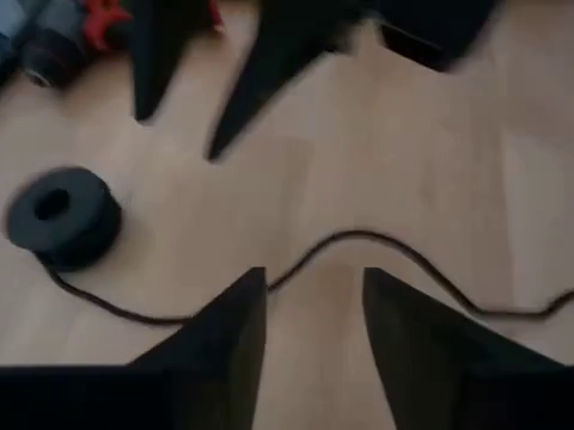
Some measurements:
Query: How far left or right of the fingertips is the round black spool at pixel (63, 214)?
Result: Left: 15.2 centimetres
Query: Work out how far the round black spool at pixel (63, 214) is from the camera's viewpoint.
Result: 25.3 centimetres
